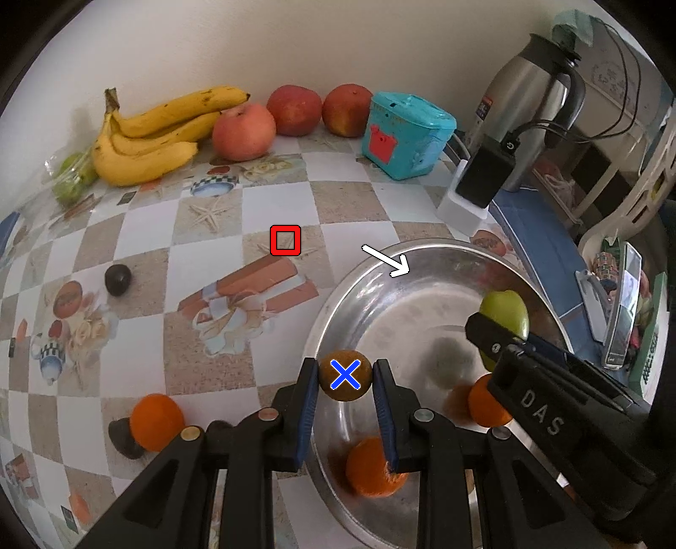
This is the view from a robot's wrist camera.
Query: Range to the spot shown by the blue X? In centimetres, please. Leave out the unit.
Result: 11.2
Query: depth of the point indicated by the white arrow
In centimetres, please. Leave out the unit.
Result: 18.4
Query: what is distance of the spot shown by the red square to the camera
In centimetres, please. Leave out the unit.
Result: 20.2
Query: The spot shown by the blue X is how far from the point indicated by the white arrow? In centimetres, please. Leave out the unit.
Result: 10.0
